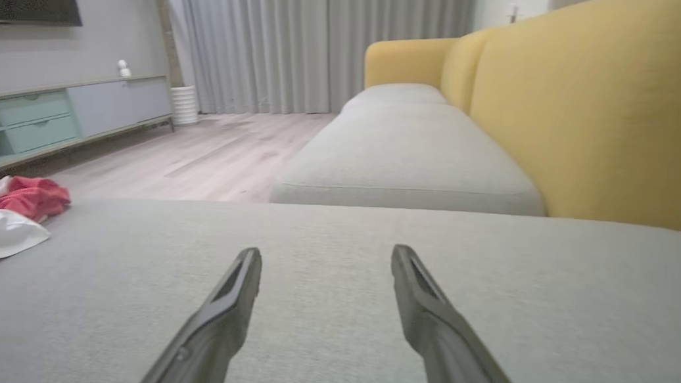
Comparing how far the point at (426, 42) and the point at (167, 127) are from the camera, the nearer is the point at (426, 42).
In camera coordinates, the point at (66, 287) has a depth of 0.28 m.
The straight-line distance between the point at (201, 117) and the point at (66, 287) is 3.93 m.
Relative to the camera, the point at (201, 117) sits at a depth of 3.84 m.
The photo places the point at (471, 220) at a depth of 0.41 m.
The point at (639, 43) has a depth from the camera of 0.49 m.
